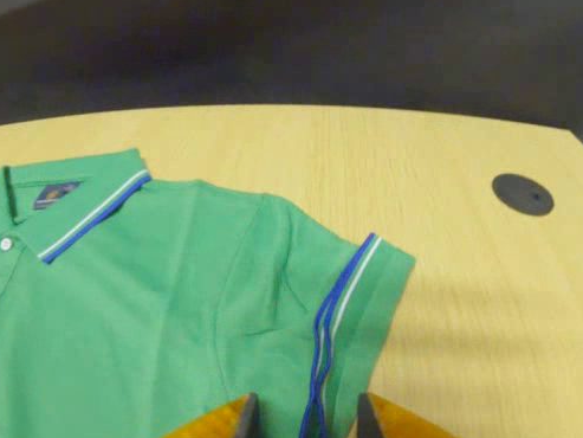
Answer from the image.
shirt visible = Yes
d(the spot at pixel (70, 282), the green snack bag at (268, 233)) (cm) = Not in this picture
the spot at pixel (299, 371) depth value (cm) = 16.0
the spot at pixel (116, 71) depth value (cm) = 40.1
